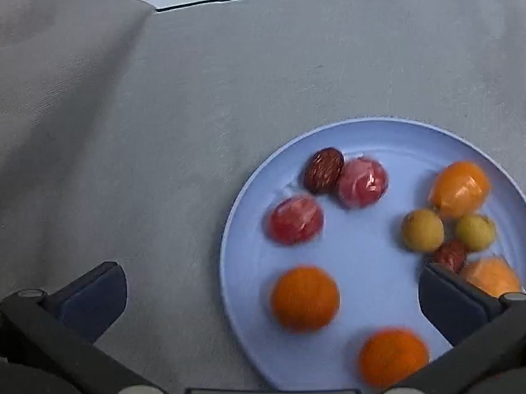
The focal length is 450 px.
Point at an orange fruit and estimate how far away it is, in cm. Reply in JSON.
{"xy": [306, 298], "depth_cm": 23.4}
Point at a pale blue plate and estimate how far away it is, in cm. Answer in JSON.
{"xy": [360, 250], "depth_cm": 27.7}
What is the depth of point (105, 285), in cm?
12.0
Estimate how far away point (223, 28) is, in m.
0.410
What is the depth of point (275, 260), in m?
0.271
